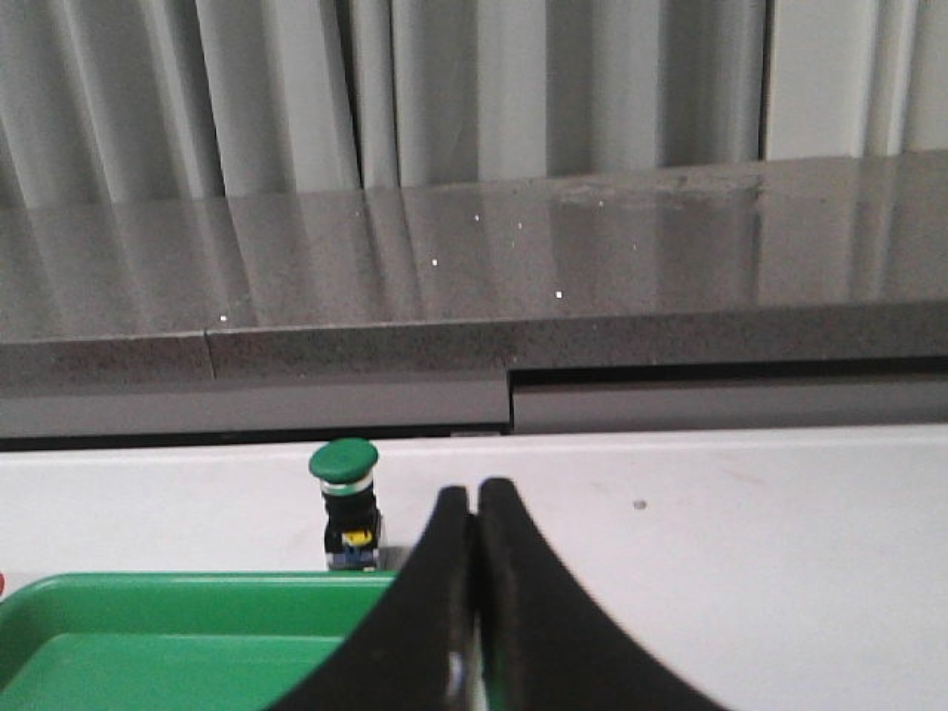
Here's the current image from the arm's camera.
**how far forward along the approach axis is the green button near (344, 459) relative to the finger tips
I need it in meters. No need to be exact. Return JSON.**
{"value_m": 0.25}

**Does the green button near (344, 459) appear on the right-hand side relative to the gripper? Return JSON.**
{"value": false}

